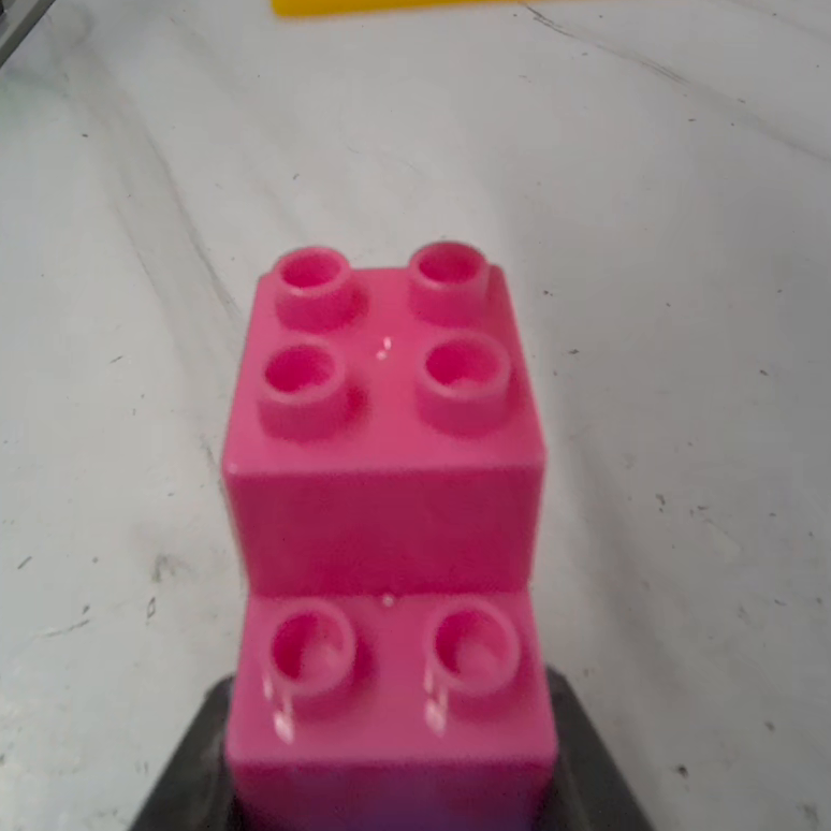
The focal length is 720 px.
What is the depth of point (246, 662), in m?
0.085
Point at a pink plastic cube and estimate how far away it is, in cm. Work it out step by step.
Pixel: (389, 708)
Edge pixels: (228, 719), (551, 715)
Size in the image = √((551 - 228)² + (719 - 715)²) = 323 px
True size ≈ 3.5 cm
Depth = focal length · true size / size in the image = 720 · 3.5 / 323 = 7.8 cm
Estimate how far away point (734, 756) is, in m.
0.125
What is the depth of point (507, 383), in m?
0.081
